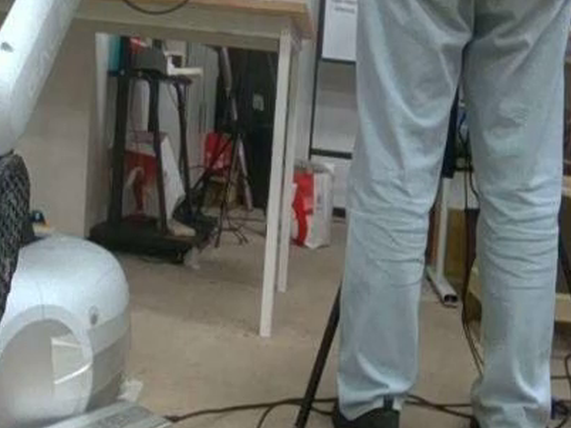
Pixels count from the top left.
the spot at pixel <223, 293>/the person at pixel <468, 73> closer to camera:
the person at pixel <468, 73>
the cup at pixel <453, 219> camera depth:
no cup visible
